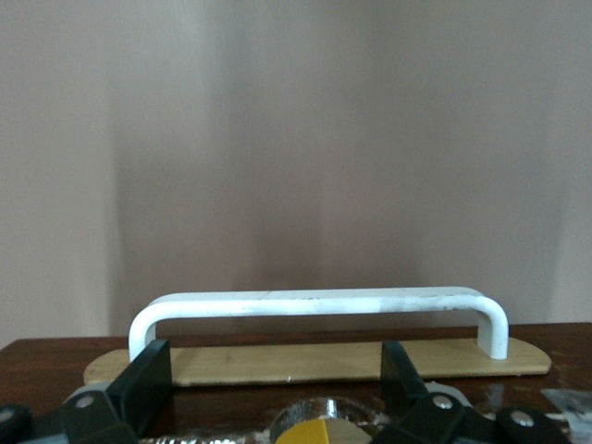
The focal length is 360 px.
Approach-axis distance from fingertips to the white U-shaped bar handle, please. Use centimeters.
1.2 centimeters
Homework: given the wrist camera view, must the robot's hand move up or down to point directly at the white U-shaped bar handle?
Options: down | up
up
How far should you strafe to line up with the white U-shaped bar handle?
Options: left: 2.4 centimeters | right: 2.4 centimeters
left: 2.4 centimeters
